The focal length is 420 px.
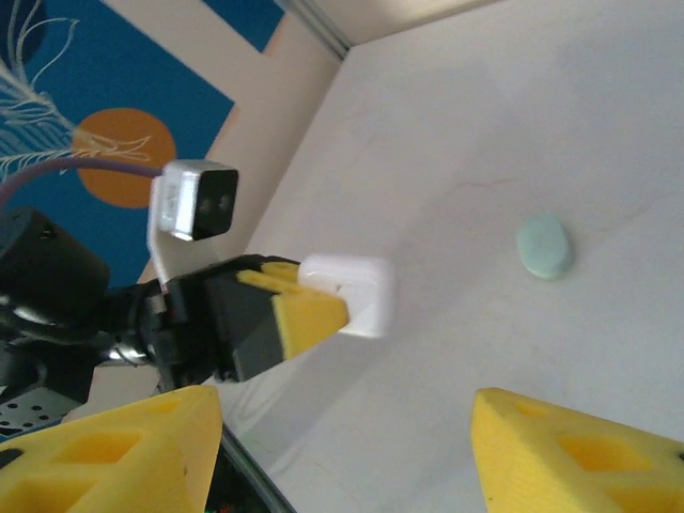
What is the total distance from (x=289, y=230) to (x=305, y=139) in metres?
0.209

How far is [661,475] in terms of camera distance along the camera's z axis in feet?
0.191

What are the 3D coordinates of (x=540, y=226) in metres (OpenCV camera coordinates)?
(0.178, -0.027, 0.372)

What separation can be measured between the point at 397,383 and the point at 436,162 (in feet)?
0.907

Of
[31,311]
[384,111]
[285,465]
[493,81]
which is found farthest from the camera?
[384,111]

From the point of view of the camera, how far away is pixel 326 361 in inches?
20.37

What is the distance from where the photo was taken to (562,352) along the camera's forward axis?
0.340m

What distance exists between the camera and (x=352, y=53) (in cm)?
83.2

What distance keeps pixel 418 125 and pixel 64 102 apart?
526mm

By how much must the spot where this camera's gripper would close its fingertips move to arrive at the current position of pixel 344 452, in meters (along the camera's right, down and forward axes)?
(0.004, 0.174, 0.350)

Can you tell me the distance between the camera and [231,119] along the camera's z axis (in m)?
0.781

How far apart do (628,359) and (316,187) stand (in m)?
0.509

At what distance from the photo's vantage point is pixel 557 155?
0.420 m

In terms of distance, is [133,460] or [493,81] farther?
[493,81]

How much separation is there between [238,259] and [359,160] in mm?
421

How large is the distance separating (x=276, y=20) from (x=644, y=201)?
713mm

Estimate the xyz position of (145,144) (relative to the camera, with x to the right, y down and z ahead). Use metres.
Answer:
(-0.325, -0.187, 0.700)

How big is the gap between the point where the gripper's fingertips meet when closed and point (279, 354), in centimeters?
12.9

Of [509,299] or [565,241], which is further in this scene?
[509,299]

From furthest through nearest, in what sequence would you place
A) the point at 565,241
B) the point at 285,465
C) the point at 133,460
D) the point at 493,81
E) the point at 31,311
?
the point at 493,81 > the point at 285,465 > the point at 565,241 > the point at 31,311 > the point at 133,460

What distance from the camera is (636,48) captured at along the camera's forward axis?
410 millimetres

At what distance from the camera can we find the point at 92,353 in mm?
279

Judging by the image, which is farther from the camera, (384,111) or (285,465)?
(384,111)

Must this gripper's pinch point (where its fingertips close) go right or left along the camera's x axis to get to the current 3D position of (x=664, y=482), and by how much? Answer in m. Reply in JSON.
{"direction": "right", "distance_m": 0.043}

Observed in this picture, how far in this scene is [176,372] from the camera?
0.225 metres

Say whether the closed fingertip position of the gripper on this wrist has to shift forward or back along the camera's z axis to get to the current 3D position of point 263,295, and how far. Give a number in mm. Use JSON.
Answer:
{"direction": "forward", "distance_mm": 122}

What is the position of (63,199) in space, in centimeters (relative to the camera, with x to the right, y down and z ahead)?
(-42.7, -8.8, 64.3)
